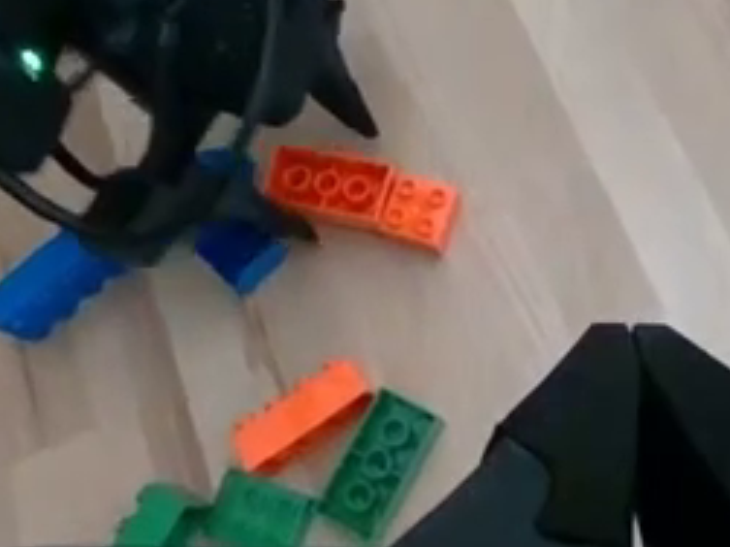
1. Say the depth of the point at (620, 45). Reply in plain English.
It's 19.5 in away.
2. What's the z-distance of the point at (507, 350) from the camera? Reply in plain English.
Roughly 18.4 in.
3. depth from camera for the point at (222, 455)
Reply in plain English.
Its depth is about 19.2 in.
4. Need depth of the point at (568, 370) from the camera. Reply in plain English.
It's 3.4 in away.
5. Tell me how far into the scene the point at (289, 472) sits, measured from the camera. Reply in plain English.
Estimated at 18.5 in.
6. What's the depth of the point at (708, 362) in this frame? Reply in plain English.
Maybe 3.5 in.
7. Less than 7.1 in between the lens and the point at (161, 109)? True or false?
False
8. Please compute the straight-line distance between the point at (568, 370) and the point at (620, 45). Reply in plain English.
roughly 17.6 in
